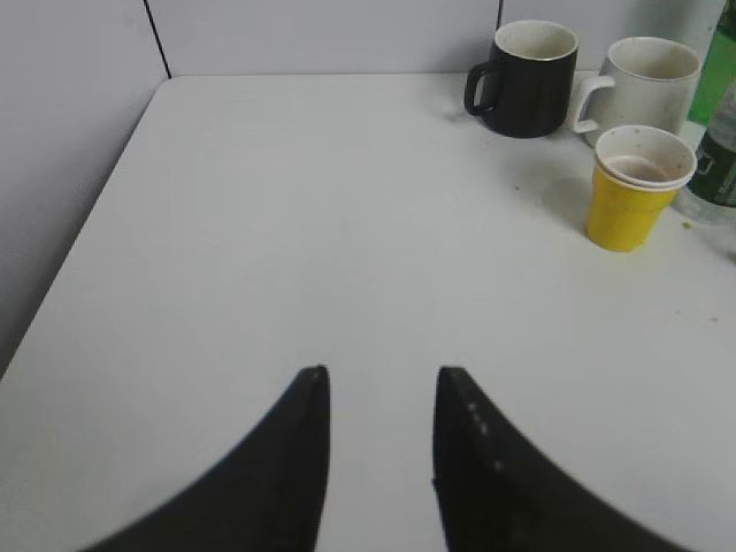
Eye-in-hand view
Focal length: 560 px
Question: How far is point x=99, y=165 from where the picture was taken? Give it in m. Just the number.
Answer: 0.589

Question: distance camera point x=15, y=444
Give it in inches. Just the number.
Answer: 14.5

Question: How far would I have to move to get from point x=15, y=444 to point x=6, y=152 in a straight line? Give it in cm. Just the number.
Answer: 24.7

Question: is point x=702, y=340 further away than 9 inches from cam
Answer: yes

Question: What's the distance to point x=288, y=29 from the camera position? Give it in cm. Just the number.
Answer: 64.9

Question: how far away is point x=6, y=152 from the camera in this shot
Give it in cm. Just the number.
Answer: 47.7

